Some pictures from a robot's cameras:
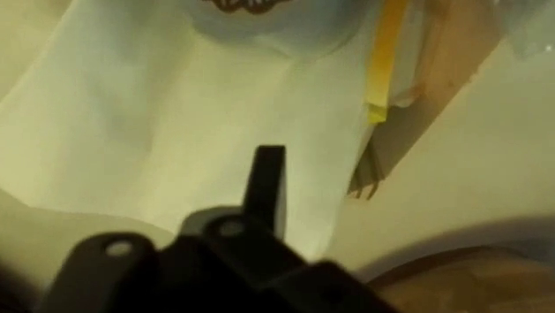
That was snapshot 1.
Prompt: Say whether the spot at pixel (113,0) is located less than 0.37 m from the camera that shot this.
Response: Yes.

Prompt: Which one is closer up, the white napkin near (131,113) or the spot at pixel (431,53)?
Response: The white napkin near (131,113).

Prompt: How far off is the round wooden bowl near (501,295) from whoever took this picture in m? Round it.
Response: 0.40 m.

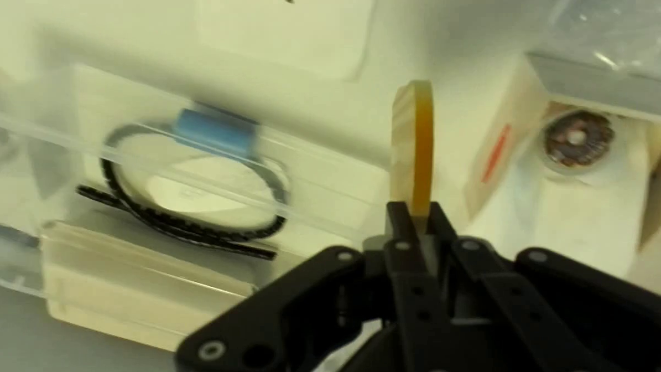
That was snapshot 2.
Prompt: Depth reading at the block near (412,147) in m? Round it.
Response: 0.15 m.

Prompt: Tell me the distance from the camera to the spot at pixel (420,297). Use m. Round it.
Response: 0.09 m.

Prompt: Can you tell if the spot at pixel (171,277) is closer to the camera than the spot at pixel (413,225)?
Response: No.

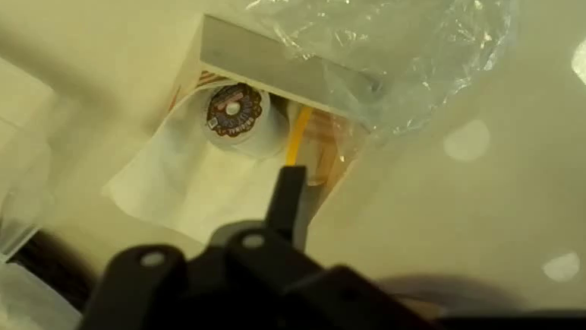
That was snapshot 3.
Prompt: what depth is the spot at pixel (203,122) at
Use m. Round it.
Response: 0.37 m.

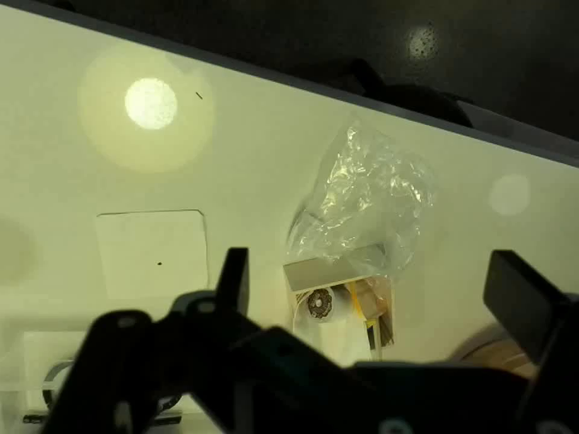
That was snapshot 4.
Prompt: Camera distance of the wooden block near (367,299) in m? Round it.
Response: 0.57 m.

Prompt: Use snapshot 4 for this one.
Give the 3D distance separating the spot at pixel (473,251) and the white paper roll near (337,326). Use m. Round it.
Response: 0.23 m.

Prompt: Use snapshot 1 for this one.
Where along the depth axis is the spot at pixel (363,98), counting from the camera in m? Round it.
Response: 0.20 m.

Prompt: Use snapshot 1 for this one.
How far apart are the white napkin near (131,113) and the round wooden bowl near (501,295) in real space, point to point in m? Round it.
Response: 0.30 m.

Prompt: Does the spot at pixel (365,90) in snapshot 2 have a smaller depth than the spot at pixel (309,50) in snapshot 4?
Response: Yes.

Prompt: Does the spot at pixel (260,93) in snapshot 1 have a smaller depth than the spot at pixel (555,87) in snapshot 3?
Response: Yes.

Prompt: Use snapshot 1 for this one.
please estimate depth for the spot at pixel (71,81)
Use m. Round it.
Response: 0.17 m.

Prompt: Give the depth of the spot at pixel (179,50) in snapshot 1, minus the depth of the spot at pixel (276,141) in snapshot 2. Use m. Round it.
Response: -0.18 m.

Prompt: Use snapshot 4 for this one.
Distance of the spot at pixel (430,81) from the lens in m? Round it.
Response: 1.34 m.

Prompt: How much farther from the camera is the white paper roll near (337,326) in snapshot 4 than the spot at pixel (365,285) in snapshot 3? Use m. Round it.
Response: 0.48 m.

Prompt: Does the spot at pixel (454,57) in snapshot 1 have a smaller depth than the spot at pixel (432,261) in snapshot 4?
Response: Yes.

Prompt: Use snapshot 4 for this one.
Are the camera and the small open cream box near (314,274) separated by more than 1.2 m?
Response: No.

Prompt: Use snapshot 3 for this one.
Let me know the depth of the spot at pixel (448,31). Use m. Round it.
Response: 0.37 m.

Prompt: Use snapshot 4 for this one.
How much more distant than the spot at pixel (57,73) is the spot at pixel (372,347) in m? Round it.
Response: 0.13 m.

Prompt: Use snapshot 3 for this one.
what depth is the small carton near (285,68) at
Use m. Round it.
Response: 0.38 m.

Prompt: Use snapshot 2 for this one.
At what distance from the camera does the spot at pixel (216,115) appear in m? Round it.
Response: 0.36 m.

